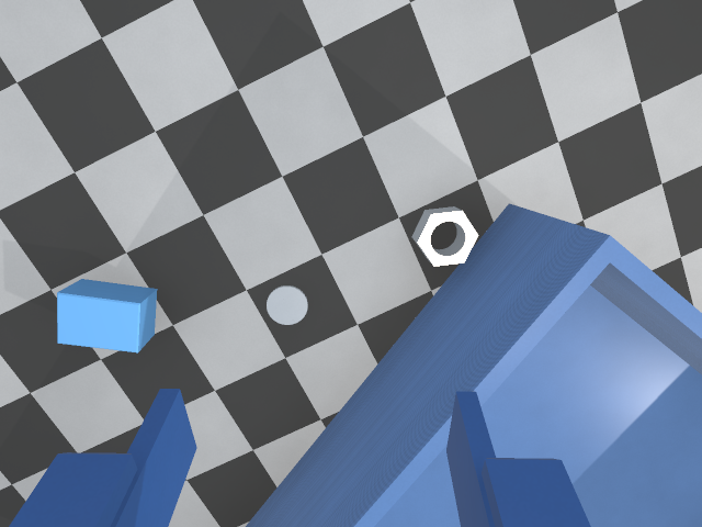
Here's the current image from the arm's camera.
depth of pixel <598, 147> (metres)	0.213
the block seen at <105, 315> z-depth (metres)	0.197
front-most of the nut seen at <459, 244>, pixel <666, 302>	pixel <666, 302>
